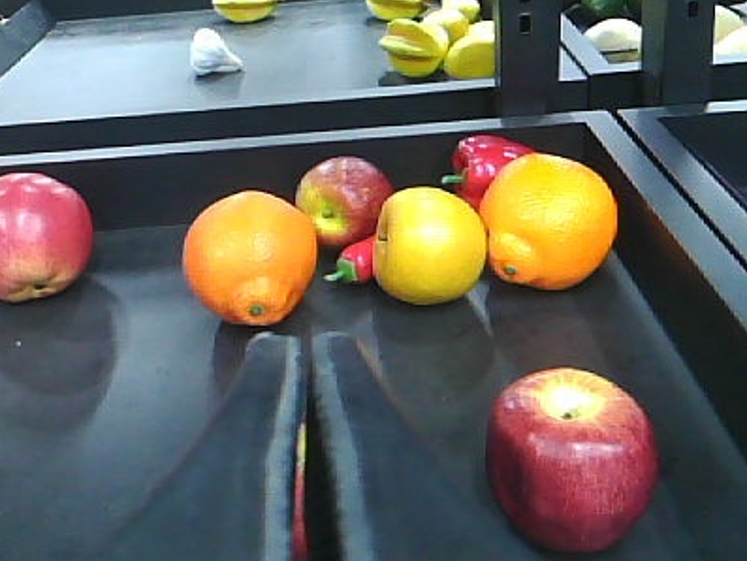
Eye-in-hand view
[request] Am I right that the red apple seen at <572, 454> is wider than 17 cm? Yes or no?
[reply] no
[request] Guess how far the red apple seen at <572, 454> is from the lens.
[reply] Looks like 43.0 cm.
